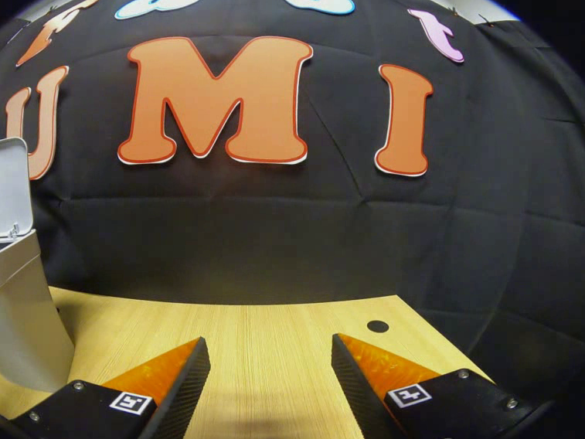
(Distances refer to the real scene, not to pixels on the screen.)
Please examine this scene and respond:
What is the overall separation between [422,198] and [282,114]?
0.418m

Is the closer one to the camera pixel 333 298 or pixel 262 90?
pixel 262 90

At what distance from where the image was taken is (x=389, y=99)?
19.35 inches

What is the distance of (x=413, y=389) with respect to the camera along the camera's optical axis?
6.4 cm

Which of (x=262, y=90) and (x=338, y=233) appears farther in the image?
(x=338, y=233)

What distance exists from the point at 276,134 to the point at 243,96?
0.354 feet

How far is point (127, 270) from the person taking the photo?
19.37 inches

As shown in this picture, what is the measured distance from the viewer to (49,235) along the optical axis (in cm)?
40.0

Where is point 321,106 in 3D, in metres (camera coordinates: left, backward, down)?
(-0.067, -0.470, -0.267)

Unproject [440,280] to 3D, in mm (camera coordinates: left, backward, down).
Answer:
(-501, -702, 216)

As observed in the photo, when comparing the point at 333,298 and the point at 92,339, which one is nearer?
the point at 92,339

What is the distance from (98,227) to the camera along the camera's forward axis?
0.437 meters

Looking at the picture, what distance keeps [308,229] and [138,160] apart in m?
0.402

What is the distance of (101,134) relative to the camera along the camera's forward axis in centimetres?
37.9

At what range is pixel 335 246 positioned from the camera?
1.906 feet

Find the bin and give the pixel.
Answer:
(1, 311)

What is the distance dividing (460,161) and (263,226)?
59.5 cm

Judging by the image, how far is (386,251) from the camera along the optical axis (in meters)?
0.619
